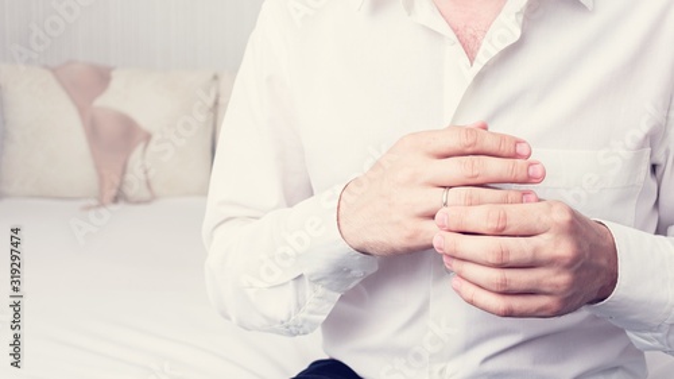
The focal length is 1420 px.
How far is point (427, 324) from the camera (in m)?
1.20
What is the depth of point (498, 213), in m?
1.04
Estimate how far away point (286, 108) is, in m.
1.29
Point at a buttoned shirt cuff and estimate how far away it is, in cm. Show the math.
Pixel: (329, 246)
Endpoints: (312, 197), (347, 290)
Span in the image = √((347 - 312)² + (290 - 197)²) = 99 px
Real span ≈ 8.2 cm
Distance from the camera = focal length · real span / span in the image = 1420 · 8.2 / 99 = 117.6 cm
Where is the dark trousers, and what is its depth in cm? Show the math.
Pixel: (328, 371)
Endpoints: (293, 378), (357, 374)
Span in the image = √((357 - 293)² + (378 - 374)²) = 64 px
Real span ≈ 5.8 cm
Distance from the camera = focal length · real span / span in the image = 1420 · 5.8 / 64 = 128.7 cm
